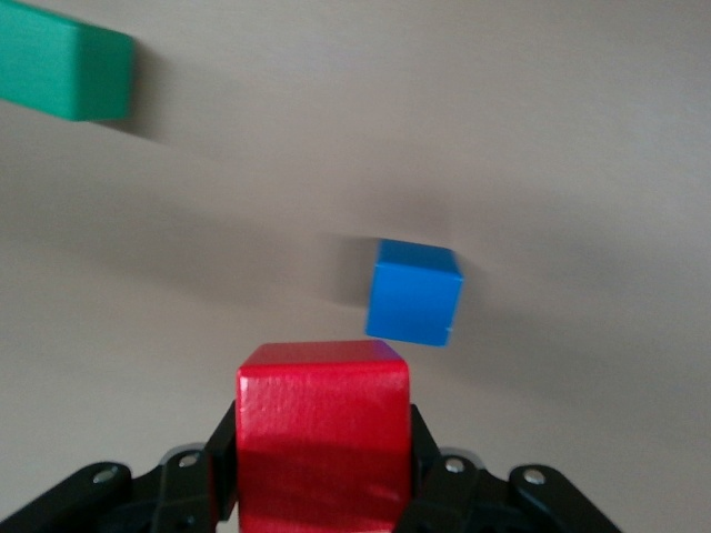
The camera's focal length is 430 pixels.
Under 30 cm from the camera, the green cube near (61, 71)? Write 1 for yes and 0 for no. 1
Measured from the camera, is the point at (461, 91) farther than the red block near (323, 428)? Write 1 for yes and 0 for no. 1
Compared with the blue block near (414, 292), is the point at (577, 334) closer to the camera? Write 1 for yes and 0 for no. 0
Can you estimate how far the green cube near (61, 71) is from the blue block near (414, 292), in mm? Around 214 mm
